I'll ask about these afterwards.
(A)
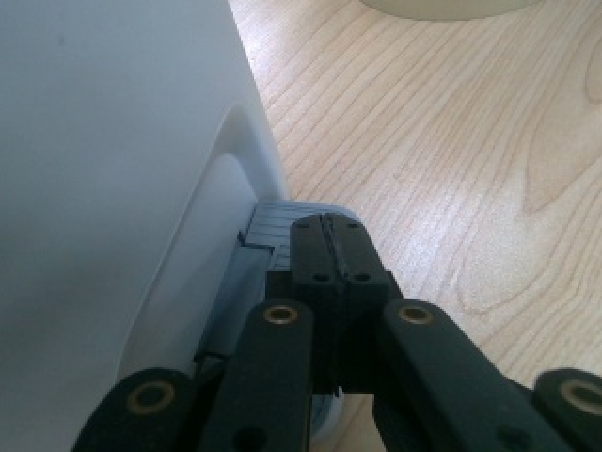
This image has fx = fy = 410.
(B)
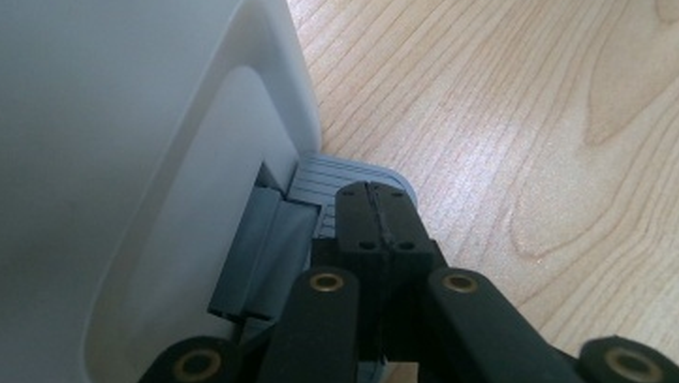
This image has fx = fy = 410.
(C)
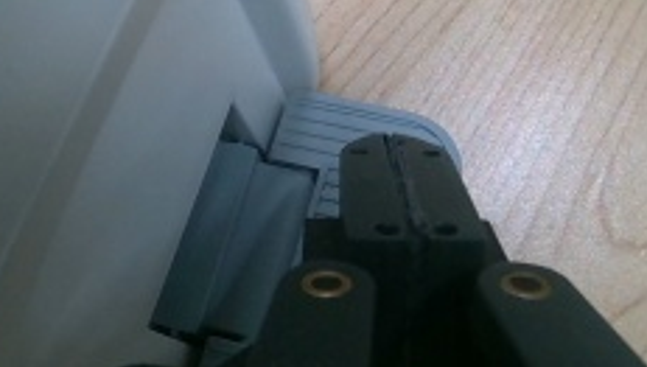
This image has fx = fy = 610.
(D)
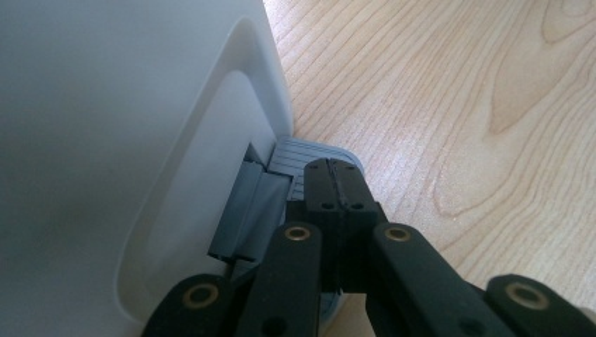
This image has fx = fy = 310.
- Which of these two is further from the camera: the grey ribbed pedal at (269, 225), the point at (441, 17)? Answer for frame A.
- the point at (441, 17)
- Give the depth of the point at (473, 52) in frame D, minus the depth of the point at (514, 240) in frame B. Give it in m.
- 0.027 m
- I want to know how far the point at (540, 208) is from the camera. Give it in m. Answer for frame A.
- approx. 0.145 m
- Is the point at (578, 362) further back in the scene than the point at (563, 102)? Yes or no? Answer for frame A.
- no
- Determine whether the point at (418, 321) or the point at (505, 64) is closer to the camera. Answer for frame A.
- the point at (418, 321)
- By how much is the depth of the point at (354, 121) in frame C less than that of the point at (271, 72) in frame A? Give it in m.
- 0.090 m
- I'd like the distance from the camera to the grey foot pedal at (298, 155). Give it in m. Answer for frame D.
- approx. 0.114 m
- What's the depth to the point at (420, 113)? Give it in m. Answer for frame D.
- approx. 0.136 m
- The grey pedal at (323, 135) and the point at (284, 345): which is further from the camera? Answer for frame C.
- the grey pedal at (323, 135)
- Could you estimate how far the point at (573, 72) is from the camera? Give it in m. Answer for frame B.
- approx. 0.140 m
